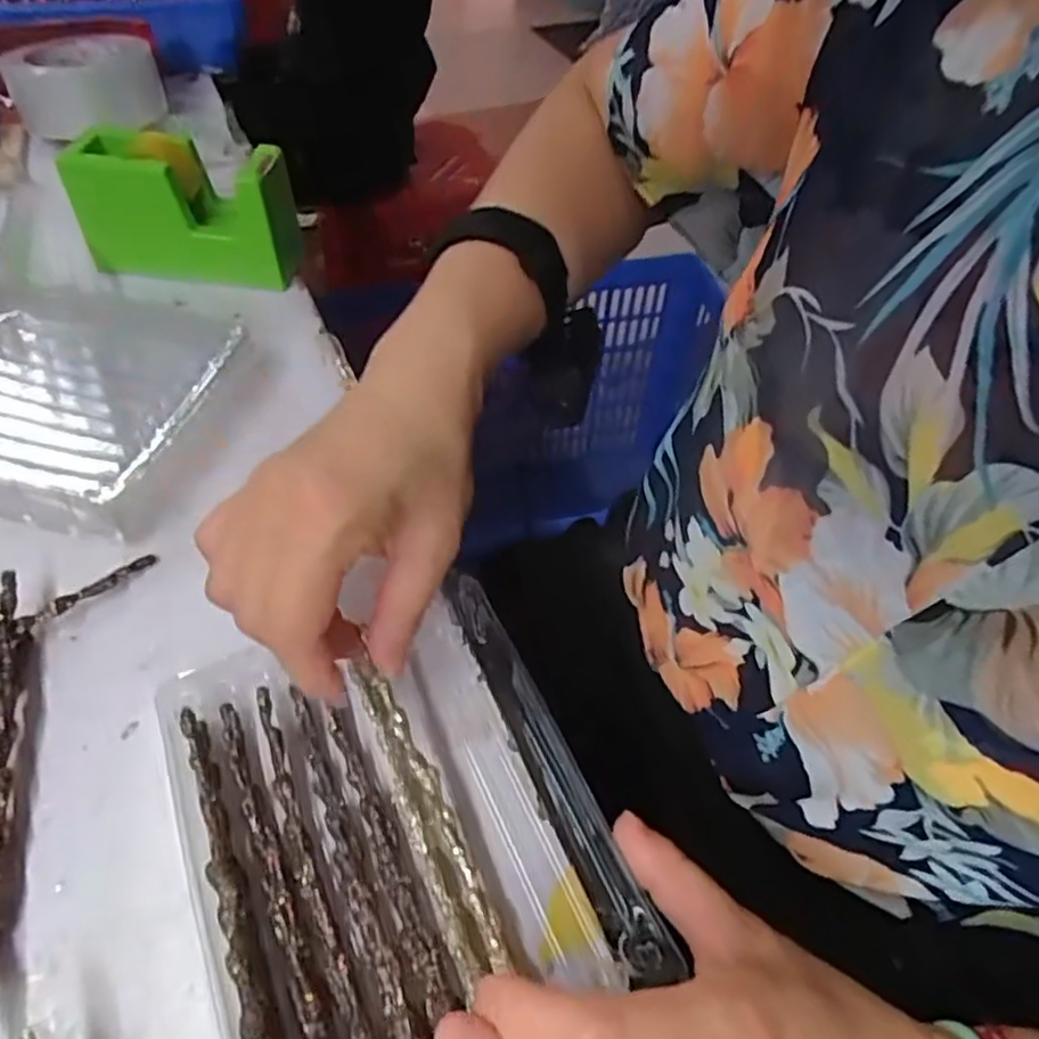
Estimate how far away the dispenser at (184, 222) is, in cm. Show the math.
Endpoints: (66, 195), (297, 219)
Physical size: about 14.9 cm
Size in pixels = sqrt((297 - 66)^2 + (219 - 195)^2) = 232 px
Focal length: about 750 px
Depth = focal length * physical size / size in pixels = 750 * 14.9 / 232 = 48.2 cm
